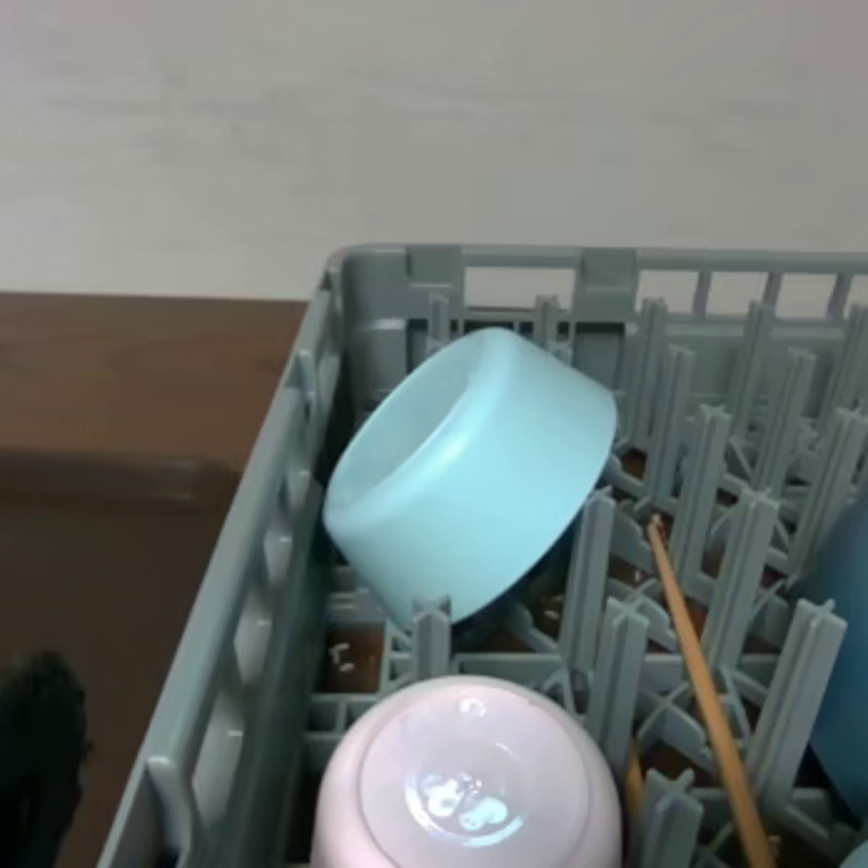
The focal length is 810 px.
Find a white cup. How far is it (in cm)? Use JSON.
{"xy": [465, 786], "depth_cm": 15.0}
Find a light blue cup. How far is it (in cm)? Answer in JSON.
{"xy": [465, 475], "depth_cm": 25.0}
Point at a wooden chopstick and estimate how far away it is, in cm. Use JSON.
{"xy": [732, 771], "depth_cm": 25.0}
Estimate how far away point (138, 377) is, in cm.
51.1
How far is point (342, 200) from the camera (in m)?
0.582
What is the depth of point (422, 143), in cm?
56.1
